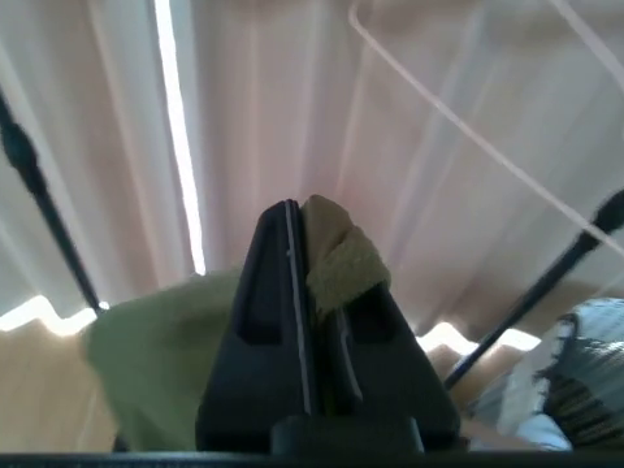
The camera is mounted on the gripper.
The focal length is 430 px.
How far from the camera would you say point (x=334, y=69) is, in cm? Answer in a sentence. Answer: Seen from the camera, point (x=334, y=69) lies at a depth of 60.5 centimetres.
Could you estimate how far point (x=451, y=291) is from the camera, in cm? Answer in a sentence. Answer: Looking through the camera, point (x=451, y=291) is about 106.0 centimetres away.
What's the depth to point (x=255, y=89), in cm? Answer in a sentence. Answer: The camera is separated from point (x=255, y=89) by 63.1 centimetres.
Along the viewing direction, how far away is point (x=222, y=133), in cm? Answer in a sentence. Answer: The range from the camera to point (x=222, y=133) is 67.3 centimetres.
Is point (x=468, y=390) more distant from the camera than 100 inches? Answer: no
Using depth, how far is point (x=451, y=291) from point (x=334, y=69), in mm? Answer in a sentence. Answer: distance from point (x=451, y=291) to point (x=334, y=69) is roughly 660 millimetres
